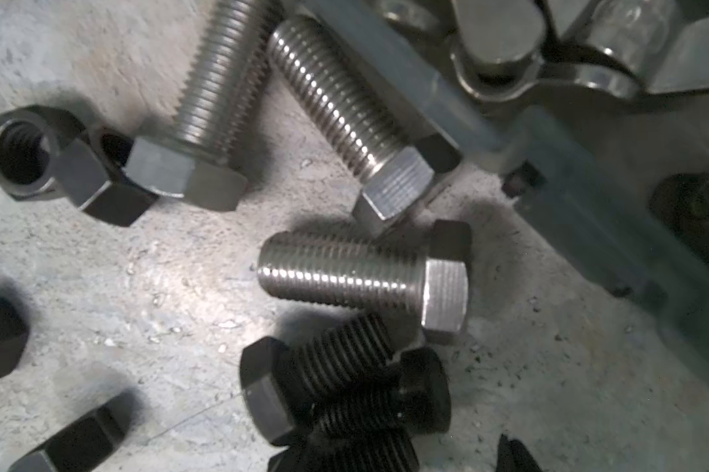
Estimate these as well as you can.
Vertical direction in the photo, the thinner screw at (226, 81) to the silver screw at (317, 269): down.
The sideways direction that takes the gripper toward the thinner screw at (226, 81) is left.
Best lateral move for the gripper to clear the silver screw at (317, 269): right.
